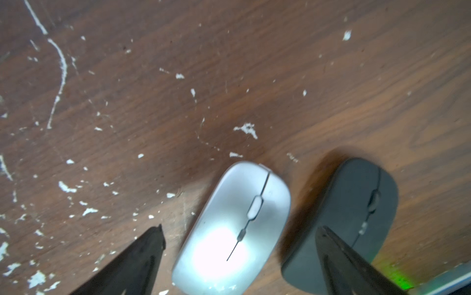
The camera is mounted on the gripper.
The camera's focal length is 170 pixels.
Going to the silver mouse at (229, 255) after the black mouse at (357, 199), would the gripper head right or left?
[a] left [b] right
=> a
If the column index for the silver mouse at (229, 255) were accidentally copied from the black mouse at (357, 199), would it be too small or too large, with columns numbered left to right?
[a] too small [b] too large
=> b
